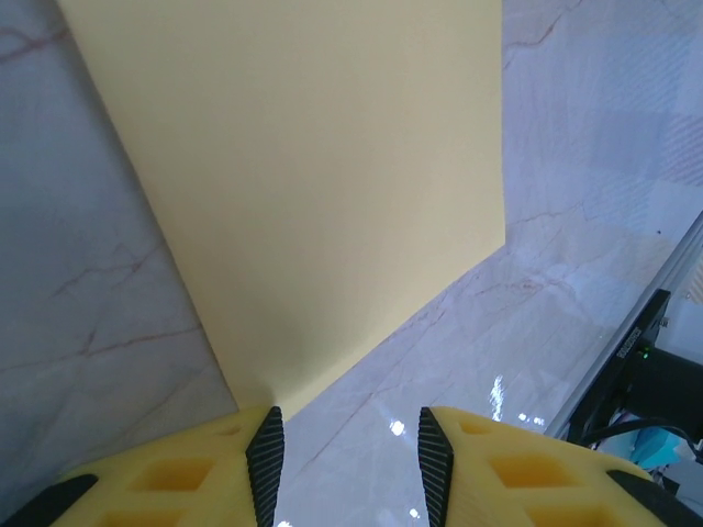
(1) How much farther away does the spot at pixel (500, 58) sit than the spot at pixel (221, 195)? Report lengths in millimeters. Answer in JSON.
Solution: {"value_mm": 41}
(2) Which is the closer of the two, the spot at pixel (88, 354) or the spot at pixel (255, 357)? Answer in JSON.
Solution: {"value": "spot at pixel (88, 354)"}
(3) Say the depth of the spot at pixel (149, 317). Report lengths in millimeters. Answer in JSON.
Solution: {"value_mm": 67}
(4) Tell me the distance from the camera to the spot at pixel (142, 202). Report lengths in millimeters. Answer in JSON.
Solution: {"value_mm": 60}
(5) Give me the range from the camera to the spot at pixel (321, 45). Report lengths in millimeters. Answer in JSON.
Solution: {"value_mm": 72}
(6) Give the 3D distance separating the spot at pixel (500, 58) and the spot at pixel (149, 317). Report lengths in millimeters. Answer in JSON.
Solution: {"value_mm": 102}
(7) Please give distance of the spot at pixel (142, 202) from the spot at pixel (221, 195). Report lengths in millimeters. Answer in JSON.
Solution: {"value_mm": 12}
